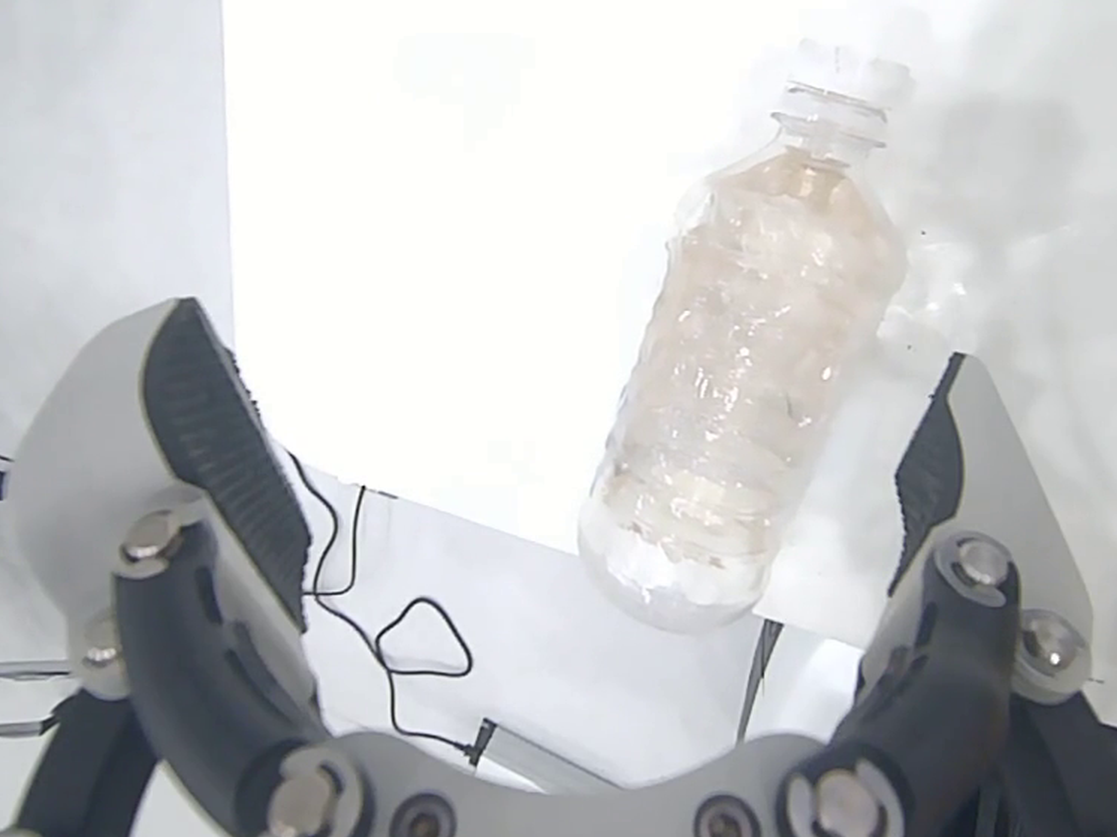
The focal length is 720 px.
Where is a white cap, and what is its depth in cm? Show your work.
Location: (836, 70)
Endpoints: (793, 57), (909, 91)
Span in pixels = sqrt((909 - 793)^2 + (91 - 57)^2) = 121 px
Actual span ≈ 3.6 cm
Distance from the camera = focal length * actual span / span in pixels = 720 * 3.6 / 121 = 21.4 cm
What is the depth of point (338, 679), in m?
1.311
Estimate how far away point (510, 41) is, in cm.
24.5
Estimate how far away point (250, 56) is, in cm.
27.8
